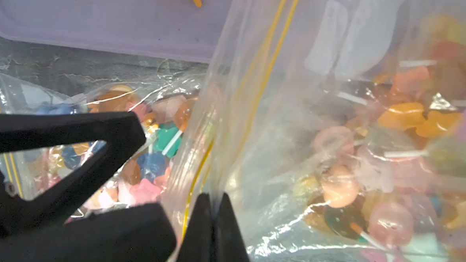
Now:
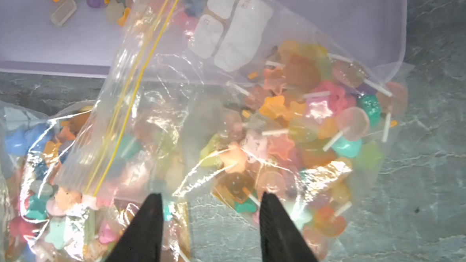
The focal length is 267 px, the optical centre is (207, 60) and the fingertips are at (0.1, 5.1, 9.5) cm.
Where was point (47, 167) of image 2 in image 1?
[79, 156]
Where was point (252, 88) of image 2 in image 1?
[373, 92]
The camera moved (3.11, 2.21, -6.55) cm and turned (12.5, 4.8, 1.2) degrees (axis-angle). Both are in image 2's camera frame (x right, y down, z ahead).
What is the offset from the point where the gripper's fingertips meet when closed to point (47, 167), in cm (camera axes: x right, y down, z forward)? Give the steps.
In image 1: (79, 156)
Lens distortion: small
Without the rotation = (79, 156) rotated by (-12.5, -4.8, -1.2) degrees = (36, 239)
Disparity in y = 239 − 167 = 72 px
Pixels from centre = 239 − 60 = 179 px
Depth = (focal length × move down − pixels from centre × move ahead) / disparity = (267 × 2.21 − 179 × (-6.55)) / 72 = (590.07 − (-1172.45)) / 72 = 1762.52 / 72 = 24.5 cm
Right of the camera ≈ -14.8 cm
Down from the camera ≈ 9.1 cm
From the fingertips = (right, down, depth) − fingertips = (-14.8, 9.1, 24.5) − (0.1, 5.1, 9.5) = (-14.9, 4.0, 15.0) cm
If I closed now, would that point be between the fingertips? no
